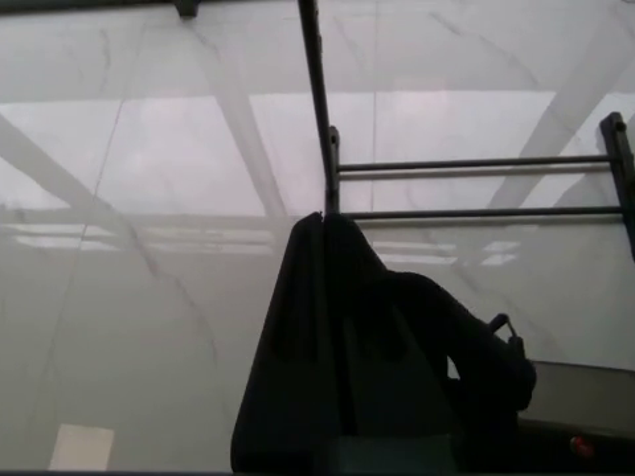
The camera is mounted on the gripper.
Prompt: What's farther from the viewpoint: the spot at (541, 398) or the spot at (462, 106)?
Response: The spot at (462, 106)

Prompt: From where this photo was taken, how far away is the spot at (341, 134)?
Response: 121 cm

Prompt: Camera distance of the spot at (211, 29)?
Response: 137 cm

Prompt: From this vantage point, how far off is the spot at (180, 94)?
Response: 128 cm

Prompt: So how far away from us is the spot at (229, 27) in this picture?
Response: 137 cm

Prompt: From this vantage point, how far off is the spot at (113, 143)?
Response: 122 cm

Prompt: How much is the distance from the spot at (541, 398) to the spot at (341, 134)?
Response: 79 cm

